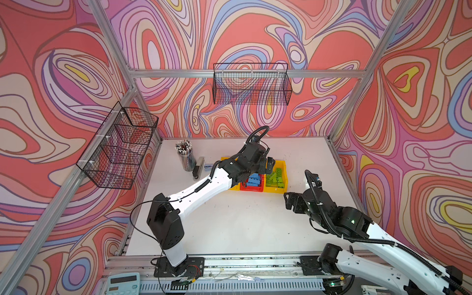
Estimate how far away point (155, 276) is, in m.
0.718
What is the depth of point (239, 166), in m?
0.563
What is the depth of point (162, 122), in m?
1.188
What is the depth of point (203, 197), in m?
0.493
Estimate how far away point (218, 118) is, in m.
1.170
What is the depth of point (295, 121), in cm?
120.2
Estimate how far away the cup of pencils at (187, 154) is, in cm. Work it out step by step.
Opposite edges: (180, 140), (194, 168)
Actual span: about 17.6 cm
Apparent span = sqrt((194 - 180)^2 + (168 - 140)^2) = 31 px
Focal length: about 180 px
Distance from the camera = focal length * actual span / apparent span = 180 * 17.6 / 31 = 102.2 cm
